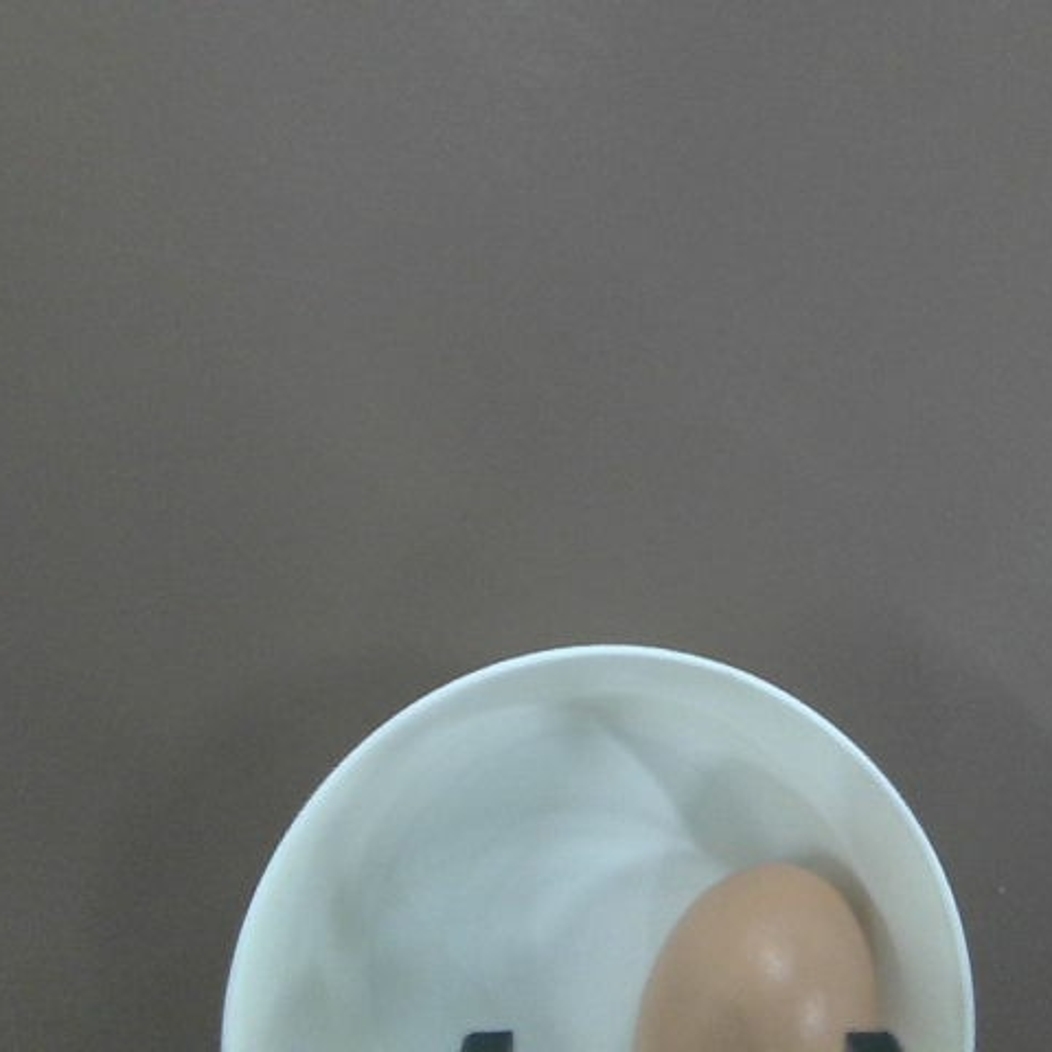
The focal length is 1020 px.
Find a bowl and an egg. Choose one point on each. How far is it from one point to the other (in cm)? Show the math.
Bowl: pixel (347, 879), depth ≈ 18.4 cm
Egg: pixel (759, 965), depth ≈ 17.7 cm
Gap in the image plane ≈ 7.4 cm
Depth gap = 18.4 − 17.7 = 0.7 cm
Straight-line distance = √(gap in the image plane² + depth gap²) = √(7.4² + 0.7²) = 7.4 cm
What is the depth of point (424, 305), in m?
0.217
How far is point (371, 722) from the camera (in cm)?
20.5
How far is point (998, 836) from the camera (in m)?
0.218
